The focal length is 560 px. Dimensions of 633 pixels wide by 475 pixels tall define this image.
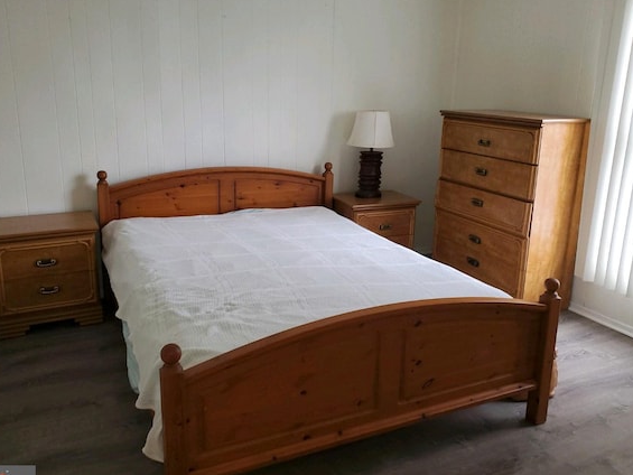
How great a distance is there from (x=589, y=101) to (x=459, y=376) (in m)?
2.04

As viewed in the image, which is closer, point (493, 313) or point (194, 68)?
point (493, 313)

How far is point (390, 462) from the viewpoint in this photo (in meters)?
2.17

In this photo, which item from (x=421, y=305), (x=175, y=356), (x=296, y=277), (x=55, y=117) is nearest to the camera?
(x=175, y=356)

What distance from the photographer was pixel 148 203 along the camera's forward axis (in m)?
3.51

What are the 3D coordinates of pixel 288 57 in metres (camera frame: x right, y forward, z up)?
(-0.19, 3.77, 1.21)

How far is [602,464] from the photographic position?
2.19 m

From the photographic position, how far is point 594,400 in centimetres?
263

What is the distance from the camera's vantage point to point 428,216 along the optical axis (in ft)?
15.0

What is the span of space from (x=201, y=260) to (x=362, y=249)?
0.83 m

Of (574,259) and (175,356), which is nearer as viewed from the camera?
(175,356)

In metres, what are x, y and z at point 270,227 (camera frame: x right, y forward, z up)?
(-0.27, 3.33, 0.06)

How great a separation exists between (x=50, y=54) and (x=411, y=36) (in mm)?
2458

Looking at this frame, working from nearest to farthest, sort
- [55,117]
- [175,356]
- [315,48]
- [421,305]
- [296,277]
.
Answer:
1. [175,356]
2. [421,305]
3. [296,277]
4. [55,117]
5. [315,48]

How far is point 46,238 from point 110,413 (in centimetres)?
114

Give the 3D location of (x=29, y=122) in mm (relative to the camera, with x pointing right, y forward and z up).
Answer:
(-1646, 3191, 659)

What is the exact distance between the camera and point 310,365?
6.14 feet

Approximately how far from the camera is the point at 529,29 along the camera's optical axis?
3689 mm

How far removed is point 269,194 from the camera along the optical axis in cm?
385

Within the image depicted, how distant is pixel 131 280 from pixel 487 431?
5.47 feet

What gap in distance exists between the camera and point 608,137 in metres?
3.22

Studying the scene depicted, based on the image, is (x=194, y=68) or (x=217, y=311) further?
(x=194, y=68)

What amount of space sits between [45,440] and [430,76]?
3.48 meters
